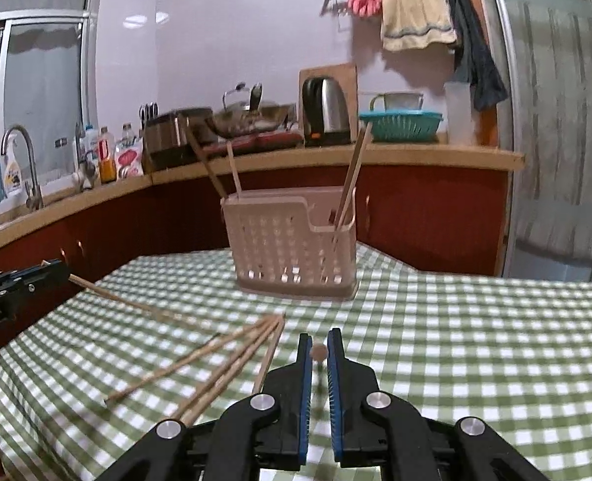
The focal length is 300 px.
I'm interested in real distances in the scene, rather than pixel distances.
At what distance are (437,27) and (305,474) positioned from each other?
128.2 centimetres

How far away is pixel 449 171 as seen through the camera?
2.019ft

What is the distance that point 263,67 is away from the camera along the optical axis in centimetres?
128.3

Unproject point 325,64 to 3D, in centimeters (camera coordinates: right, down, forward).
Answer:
(11.5, -78.0, 116.8)

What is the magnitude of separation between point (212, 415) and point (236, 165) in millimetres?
706

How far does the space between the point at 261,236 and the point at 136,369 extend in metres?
0.242

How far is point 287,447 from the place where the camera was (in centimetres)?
6.0

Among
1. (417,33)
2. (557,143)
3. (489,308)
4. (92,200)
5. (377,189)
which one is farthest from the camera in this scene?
(557,143)

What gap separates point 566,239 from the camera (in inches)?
44.01

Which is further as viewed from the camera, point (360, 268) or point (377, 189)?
point (377, 189)

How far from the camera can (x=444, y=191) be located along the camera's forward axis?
2.088ft

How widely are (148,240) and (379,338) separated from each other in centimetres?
95.3

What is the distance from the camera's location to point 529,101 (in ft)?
3.354

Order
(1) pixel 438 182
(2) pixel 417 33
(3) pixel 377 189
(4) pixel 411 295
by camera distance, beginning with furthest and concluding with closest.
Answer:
(2) pixel 417 33, (3) pixel 377 189, (1) pixel 438 182, (4) pixel 411 295

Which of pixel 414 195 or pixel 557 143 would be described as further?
pixel 557 143

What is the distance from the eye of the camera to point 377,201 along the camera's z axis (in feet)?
2.350

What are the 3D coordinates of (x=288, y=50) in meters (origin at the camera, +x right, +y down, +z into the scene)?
(-0.050, -0.886, 1.207)

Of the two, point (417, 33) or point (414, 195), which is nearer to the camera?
point (414, 195)

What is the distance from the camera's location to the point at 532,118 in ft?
3.430

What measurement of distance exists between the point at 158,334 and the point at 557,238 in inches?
68.35

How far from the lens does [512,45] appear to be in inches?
33.48

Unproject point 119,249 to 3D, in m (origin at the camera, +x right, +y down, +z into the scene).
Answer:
(-0.598, 0.019, 0.900)

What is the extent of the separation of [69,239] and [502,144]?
5.385ft
